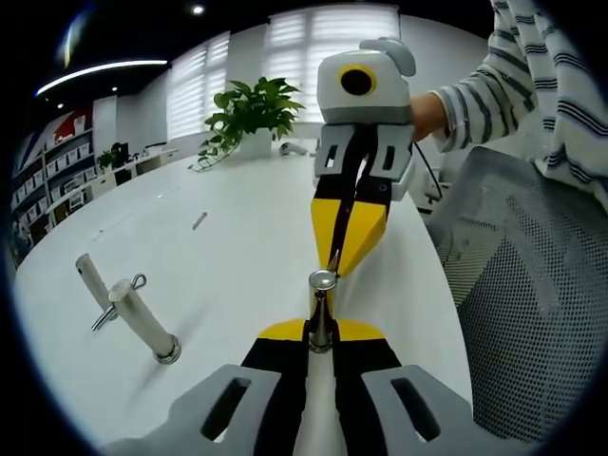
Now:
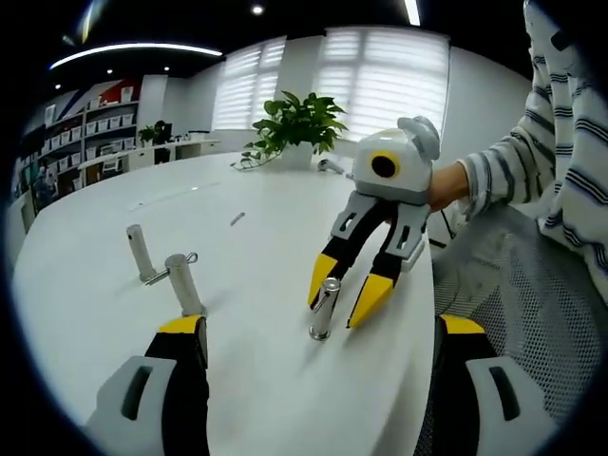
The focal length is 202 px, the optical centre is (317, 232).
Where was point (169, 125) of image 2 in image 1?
[125, 145]
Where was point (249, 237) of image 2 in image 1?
[215, 239]
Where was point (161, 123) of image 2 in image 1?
[118, 145]
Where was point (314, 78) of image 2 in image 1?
[263, 67]
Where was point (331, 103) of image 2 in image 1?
[283, 83]
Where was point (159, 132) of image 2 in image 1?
[116, 155]
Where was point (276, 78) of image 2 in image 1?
[225, 74]
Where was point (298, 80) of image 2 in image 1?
[247, 71]
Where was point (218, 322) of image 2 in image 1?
[193, 353]
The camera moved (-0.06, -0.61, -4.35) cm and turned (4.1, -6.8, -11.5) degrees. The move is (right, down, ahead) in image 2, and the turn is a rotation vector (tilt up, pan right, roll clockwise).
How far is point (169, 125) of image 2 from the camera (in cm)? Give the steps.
In image 1: (125, 145)
Lens distortion: too large to triangulate
Estimated depth: about 234.6 cm
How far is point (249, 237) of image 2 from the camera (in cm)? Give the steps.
In image 1: (215, 239)
Lens distortion: too large to triangulate
Estimated depth: about 29.6 cm
